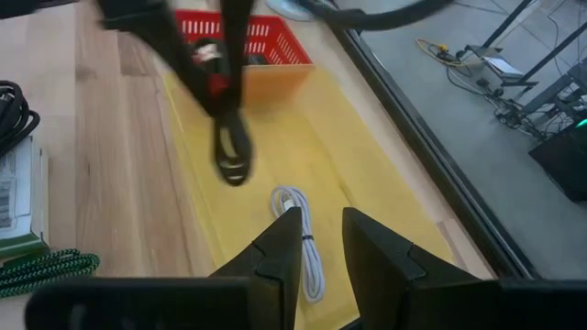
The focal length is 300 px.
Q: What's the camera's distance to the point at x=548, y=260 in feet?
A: 5.5 ft
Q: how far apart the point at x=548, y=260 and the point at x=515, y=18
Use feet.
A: 7.5 ft
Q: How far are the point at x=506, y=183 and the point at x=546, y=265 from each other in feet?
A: 1.8 ft
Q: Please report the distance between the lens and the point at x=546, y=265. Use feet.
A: 5.4 ft
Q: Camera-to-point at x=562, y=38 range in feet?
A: 8.9 ft
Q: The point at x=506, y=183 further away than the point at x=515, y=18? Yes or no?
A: no
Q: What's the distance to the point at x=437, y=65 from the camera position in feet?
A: 8.8 ft
